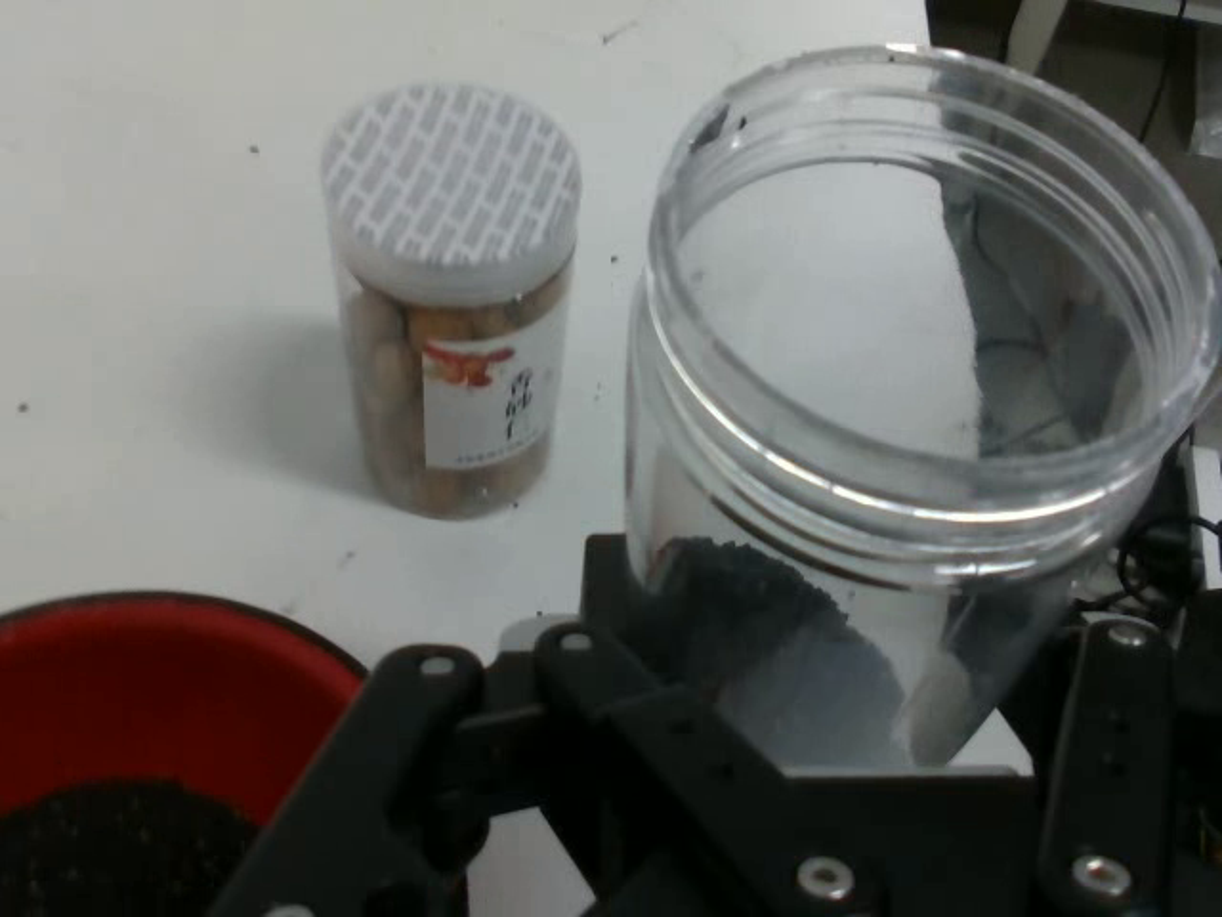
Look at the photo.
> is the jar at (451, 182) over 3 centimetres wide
Yes.
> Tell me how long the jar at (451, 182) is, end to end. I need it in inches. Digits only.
5.1
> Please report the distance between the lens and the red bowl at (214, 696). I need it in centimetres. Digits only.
28.6
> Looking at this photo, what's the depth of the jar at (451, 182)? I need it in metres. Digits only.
0.286
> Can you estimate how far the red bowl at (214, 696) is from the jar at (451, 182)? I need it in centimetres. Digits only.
14.0
